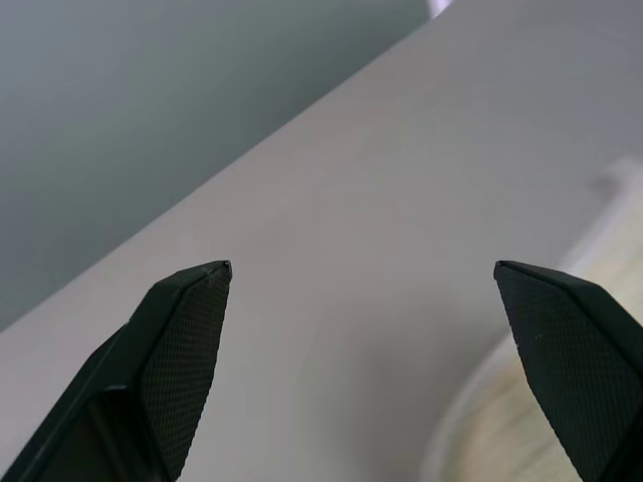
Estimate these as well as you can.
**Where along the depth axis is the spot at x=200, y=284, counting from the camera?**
8.1 centimeters.

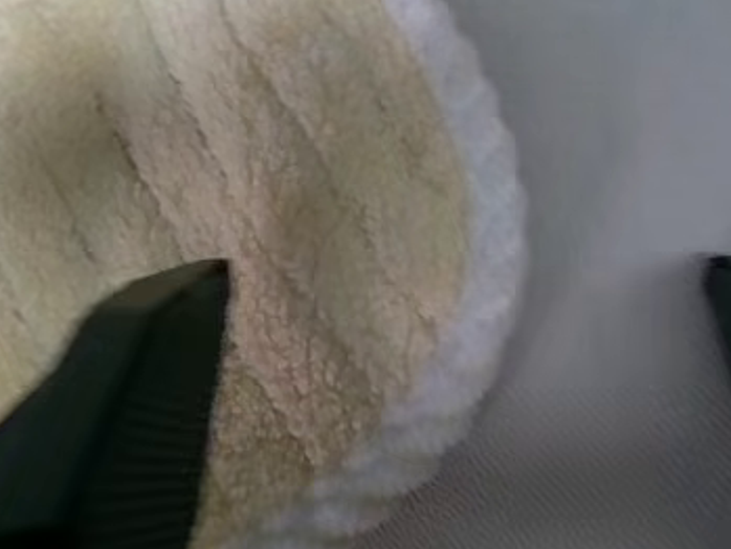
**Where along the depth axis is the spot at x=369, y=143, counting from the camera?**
10.6 centimeters.

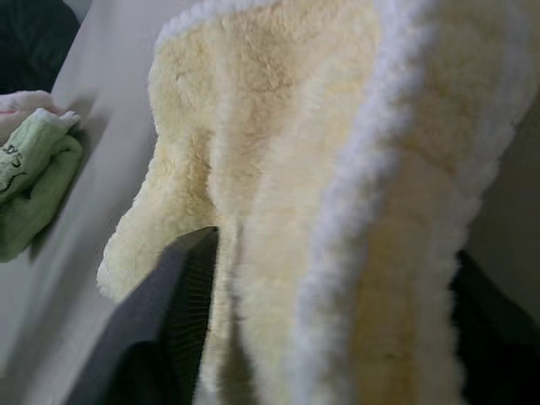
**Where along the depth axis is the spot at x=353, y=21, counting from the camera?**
7.1 centimeters.

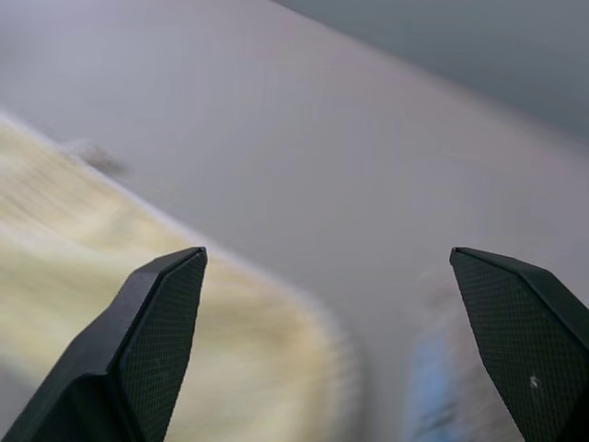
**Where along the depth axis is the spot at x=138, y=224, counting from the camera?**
23.5 centimeters.

